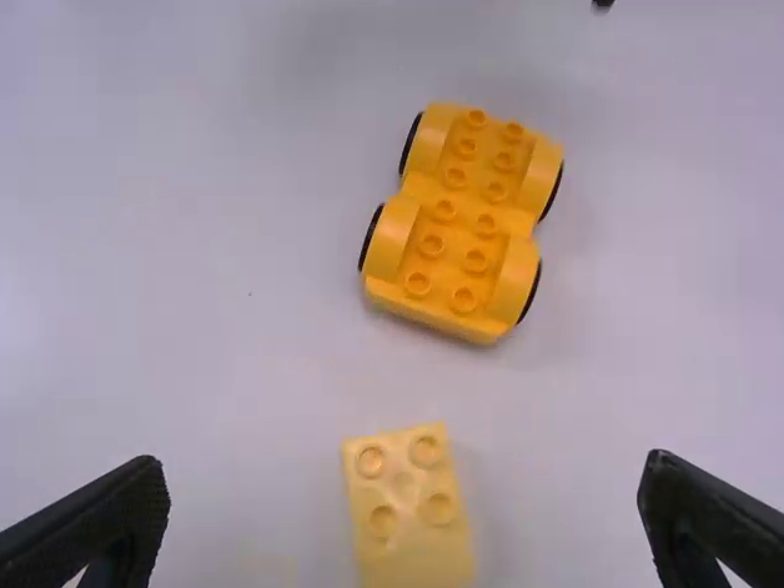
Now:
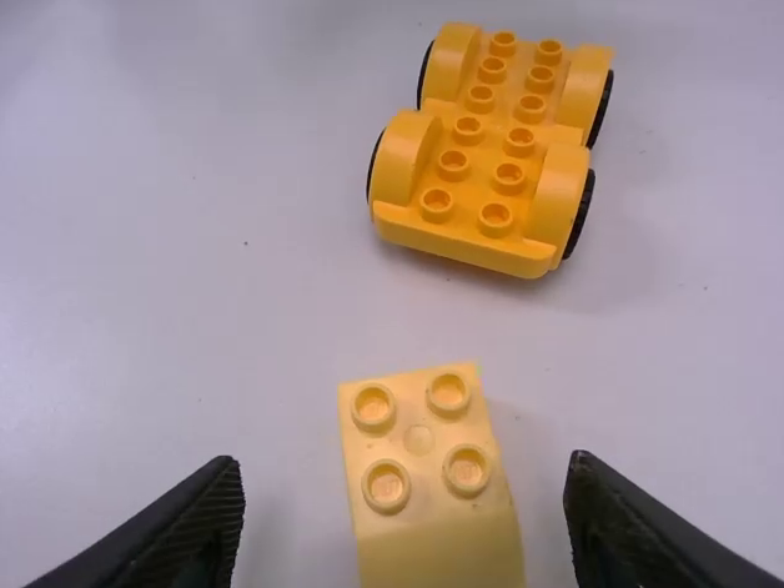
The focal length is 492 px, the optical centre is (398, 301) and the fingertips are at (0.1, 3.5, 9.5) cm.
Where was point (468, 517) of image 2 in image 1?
[439, 543]
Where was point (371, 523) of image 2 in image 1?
[370, 548]
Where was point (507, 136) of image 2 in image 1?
[476, 221]
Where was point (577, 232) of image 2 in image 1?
[526, 309]
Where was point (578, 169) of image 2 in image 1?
[530, 263]
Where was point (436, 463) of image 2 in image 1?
[416, 504]
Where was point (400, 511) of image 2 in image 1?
[391, 538]
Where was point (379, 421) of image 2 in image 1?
[376, 472]
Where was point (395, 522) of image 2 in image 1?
[388, 547]
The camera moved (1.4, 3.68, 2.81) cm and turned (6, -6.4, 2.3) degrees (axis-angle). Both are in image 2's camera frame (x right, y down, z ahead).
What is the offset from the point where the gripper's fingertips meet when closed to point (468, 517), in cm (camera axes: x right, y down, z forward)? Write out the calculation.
Match in image 1: (439, 543)
Lens distortion: small
Corrected for the turn = (439, 543) rotated by (-6, 6.4, -2.3) degrees = (511, 613)
Parallax in y = 613 − 517 = 96 px
Pixels from centre = 613 − 301 = 312 px
Depth = (focal length × move down − pixels from centre × move ahead) / parallax = (492 × 3.68 − 312 × 2.81) / 96 = (1810.56 − 876.72) / 96 = 933.84 / 96 = 9.7 cm
Right of the camera = (x − centre x) × depth / focal length = (468 − 398) × 9.7 / 492 = 1.4 cm
Down from the camera = (y − centre y) × depth / focal length = (517 − 301) × 9.7 / 492 = 4.3 cm
Offset = (right, down, depth) − fingertips = (1.4, 4.3, 9.7) − (0.1, 3.5, 9.5) = (1.3, 0.8, 0.2) cm
Between the fingers? yes
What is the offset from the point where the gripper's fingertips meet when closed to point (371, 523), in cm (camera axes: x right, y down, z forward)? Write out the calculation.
Match in image 1: (370, 548)
Lens distortion: small
Corrected for the turn = (370, 548) rotated by (-6, 6.4, -2.3) degrees = (437, 617)
Parallax in y = 617 − 523 = 94 px
Pixels from centre = 617 − 301 = 316 px
Depth = (focal length × move down − pixels from centre × move ahead) / parallax = (492 × 3.68 − 316 × 2.81) / 94 = (1810.56 − 887.96) / 94 = 922.6 / 94 = 9.8 cm
Right of the camera = (x − centre x) × depth / focal length = (371 − 398) × 9.8 / 492 = -0.5 cm
Down from the camera = (y − centre y) × depth / focal length = (523 − 301) × 9.8 / 492 = 4.4 cm
Offset = (right, down, depth) − fingertips = (-0.5, 4.4, 9.8) − (0.1, 3.5, 9.5) = (-0.6, 0.9, 0.3) cm
Between the fingers? maybe
